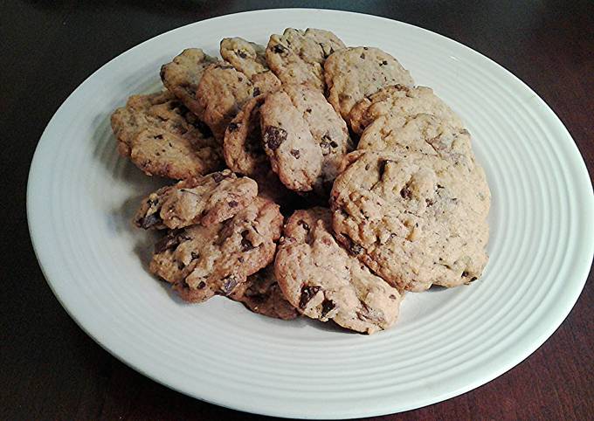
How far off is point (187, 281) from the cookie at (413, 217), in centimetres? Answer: approximately 10.7 centimeters
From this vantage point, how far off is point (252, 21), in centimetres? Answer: approximately 57.8 centimeters
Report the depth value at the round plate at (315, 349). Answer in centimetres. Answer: approximately 42.5 centimeters
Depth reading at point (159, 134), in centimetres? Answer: approximately 48.0 centimeters
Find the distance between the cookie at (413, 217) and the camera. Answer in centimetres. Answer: approximately 43.8 centimeters
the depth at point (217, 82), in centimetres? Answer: approximately 47.8 centimeters
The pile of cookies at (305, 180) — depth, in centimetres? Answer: approximately 45.1 centimeters
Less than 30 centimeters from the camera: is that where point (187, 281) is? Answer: no
